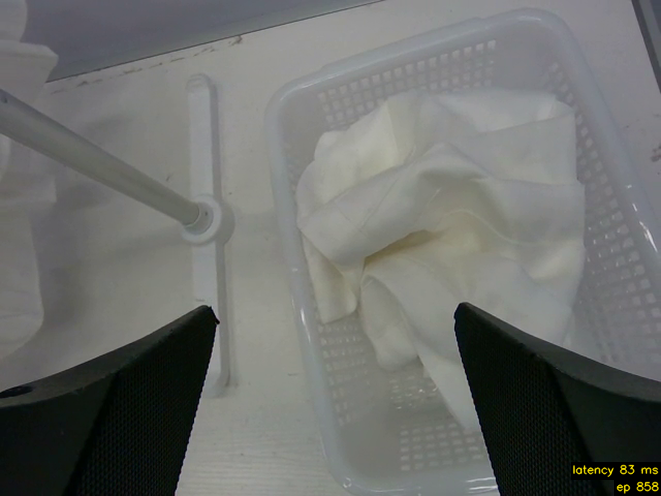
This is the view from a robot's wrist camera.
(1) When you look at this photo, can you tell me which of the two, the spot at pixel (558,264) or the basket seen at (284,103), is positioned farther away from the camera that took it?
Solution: the basket seen at (284,103)
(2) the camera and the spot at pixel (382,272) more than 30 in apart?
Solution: no
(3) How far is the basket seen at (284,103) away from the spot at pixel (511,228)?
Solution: around 8.8 in
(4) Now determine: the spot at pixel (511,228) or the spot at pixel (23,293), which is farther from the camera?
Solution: the spot at pixel (23,293)
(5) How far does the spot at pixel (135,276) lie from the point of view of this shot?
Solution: around 18.6 in
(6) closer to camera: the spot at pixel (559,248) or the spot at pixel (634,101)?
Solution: the spot at pixel (559,248)
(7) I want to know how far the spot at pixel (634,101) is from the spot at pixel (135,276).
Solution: around 22.3 in
